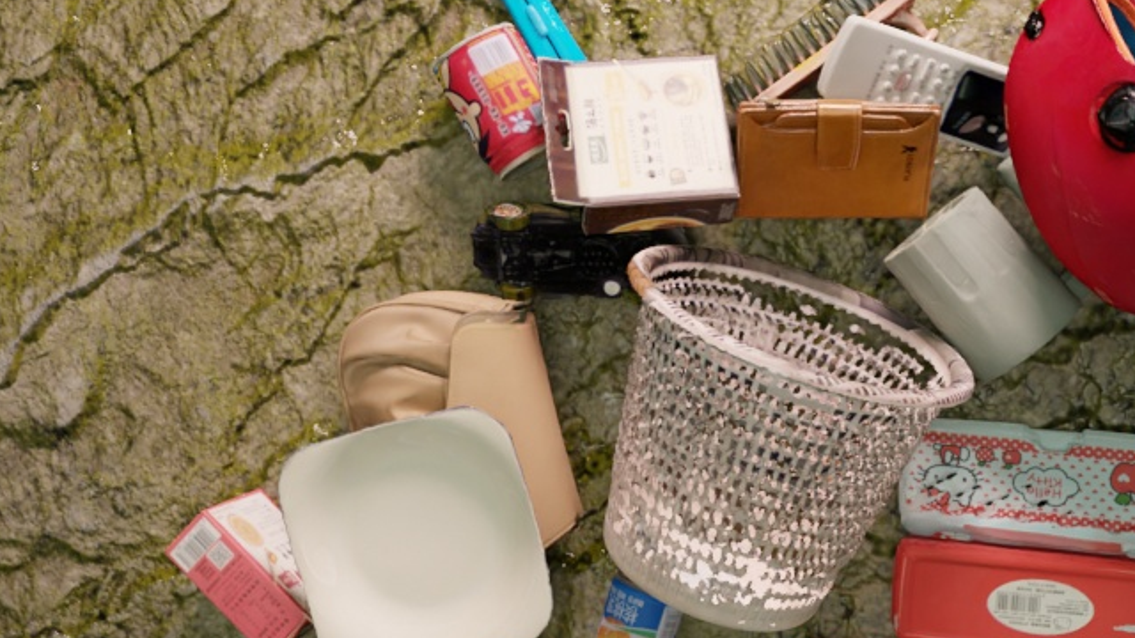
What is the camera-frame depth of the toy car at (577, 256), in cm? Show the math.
Opposite edges: (471, 239), (687, 239)
Actual size across the view: about 15.0 cm
Size in pixels = 687 - 471 = 216 px
Focal length: about 1630 px
Depth = focal length * actual size / size in pixels = 1630 * 15.0 / 216 = 113.2 cm
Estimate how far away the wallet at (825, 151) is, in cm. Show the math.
Opposite edges: (735, 152), (936, 152)
Actual size across the view: about 13.3 cm
Size in pixels = 936 - 735 = 201 px
Depth = focal length * actual size / size in pixels = 1630 * 13.3 / 201 = 107.9 cm
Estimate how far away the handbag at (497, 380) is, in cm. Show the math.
Opposite edges: (338, 360), (582, 506)
Actual size across the view: about 19.6 cm
Size in pixels = sqrt((582 - 338)^2 + (506 - 360)^2) = 284 px
Depth = focal length * actual size / size in pixels = 1630 * 19.6 / 284 = 112.5 cm
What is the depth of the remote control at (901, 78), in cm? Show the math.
Opposite edges: (827, 51), (1005, 111)
Actual size across the view: about 12.3 cm
Size in pixels = sqrt((1005 - 827)^2 + (111 - 51)^2) = 188 px
Depth = focal length * actual size / size in pixels = 1630 * 12.3 / 188 = 106.6 cm
